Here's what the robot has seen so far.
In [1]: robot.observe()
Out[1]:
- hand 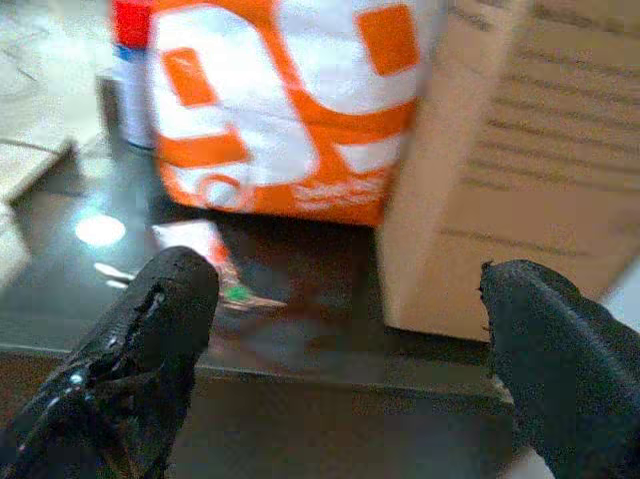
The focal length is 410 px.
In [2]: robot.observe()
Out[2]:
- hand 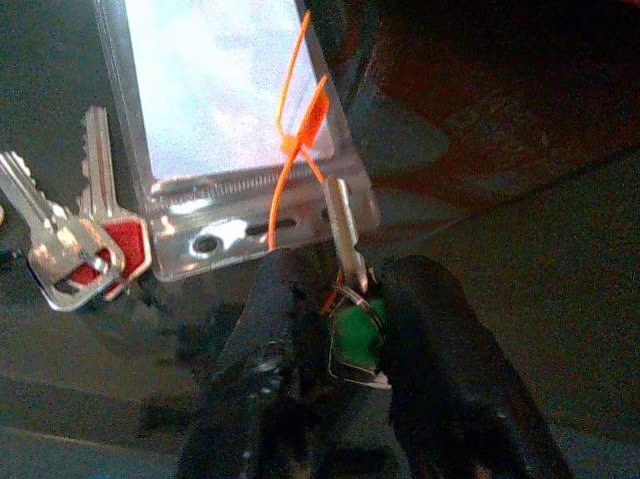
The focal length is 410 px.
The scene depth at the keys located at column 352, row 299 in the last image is 92 millimeters.
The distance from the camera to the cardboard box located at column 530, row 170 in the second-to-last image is 267 millimeters.
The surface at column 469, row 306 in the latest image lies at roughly 78 millimeters from the camera.
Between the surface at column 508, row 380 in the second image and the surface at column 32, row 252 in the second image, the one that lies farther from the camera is the surface at column 32, row 252 in the second image.
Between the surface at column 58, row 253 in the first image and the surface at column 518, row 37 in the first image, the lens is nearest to the surface at column 518, row 37 in the first image.
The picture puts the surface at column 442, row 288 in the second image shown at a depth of 80 millimeters.
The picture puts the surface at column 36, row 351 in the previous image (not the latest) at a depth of 311 millimeters.
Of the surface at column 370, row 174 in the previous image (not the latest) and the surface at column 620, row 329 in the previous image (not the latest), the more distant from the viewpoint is the surface at column 370, row 174 in the previous image (not the latest).
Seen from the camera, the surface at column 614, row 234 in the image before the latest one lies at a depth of 294 millimeters.
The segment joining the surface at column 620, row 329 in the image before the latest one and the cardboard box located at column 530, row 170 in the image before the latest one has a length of 227 millimeters.
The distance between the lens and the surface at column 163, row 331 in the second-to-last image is 71 millimeters.
